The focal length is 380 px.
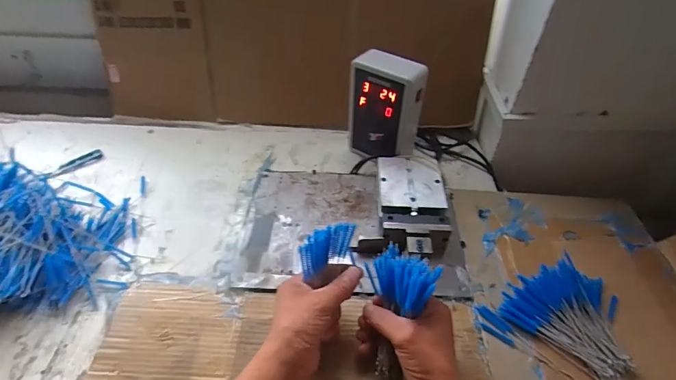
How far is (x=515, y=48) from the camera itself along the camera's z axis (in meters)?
0.625

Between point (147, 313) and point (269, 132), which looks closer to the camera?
point (147, 313)

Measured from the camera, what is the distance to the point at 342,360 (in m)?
0.436

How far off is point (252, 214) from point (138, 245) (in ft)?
0.550

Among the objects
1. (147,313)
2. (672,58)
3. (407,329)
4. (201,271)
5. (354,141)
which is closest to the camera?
(407,329)

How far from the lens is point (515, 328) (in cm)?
46.7

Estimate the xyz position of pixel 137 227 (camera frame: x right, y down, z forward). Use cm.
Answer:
(-30.6, 5.7, 58.5)

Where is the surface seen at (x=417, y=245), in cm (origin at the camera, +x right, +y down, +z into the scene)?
(10.5, 7.3, 50.5)

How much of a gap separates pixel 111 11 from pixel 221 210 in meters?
0.485

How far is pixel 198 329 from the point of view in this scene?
1.534ft

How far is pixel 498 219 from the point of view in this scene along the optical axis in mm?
599

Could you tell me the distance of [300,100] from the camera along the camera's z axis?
91.2 cm

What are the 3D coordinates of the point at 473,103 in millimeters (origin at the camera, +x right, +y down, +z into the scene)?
(262, -167, 738)

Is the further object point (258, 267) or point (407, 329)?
point (258, 267)

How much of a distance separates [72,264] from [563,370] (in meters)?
0.623

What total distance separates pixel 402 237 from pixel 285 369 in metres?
0.237

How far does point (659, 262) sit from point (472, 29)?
0.475m

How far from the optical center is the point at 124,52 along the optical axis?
0.780 meters

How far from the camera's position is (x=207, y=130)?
0.783m

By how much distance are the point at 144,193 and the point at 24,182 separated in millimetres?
158

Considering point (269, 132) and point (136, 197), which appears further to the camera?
point (269, 132)

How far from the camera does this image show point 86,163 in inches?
27.10

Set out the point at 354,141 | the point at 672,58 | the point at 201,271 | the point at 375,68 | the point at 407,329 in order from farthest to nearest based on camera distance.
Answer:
the point at 672,58 → the point at 354,141 → the point at 375,68 → the point at 201,271 → the point at 407,329
